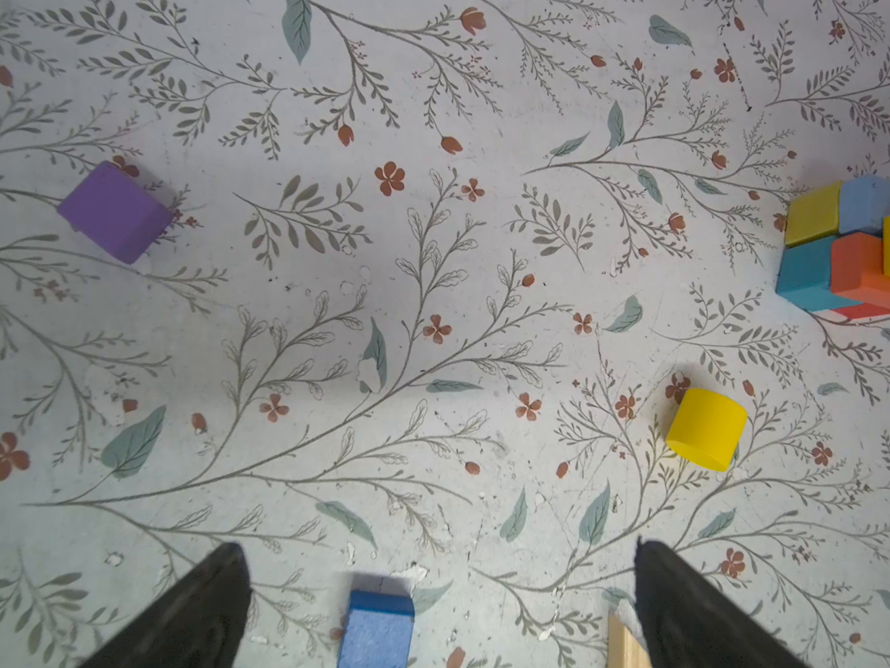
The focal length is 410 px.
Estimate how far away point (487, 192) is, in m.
0.23
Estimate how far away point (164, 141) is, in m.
0.20
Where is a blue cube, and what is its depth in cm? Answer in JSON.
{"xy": [376, 638], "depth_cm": 18.0}
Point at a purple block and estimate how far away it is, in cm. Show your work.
Location: (114, 211)
Opposite edges: (93, 241), (139, 185)
Size in pixels = √((139 − 93)² + (241 − 185)²) = 72 px
True size ≈ 3.0 cm
Distance from the camera = focal length × true size / size in pixels = 410 × 3.0 / 72 = 17.1 cm
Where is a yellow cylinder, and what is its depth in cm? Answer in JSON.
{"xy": [706, 429], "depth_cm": 21.0}
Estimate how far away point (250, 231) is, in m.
0.20
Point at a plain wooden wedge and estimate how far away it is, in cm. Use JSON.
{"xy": [624, 660], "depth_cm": 20.1}
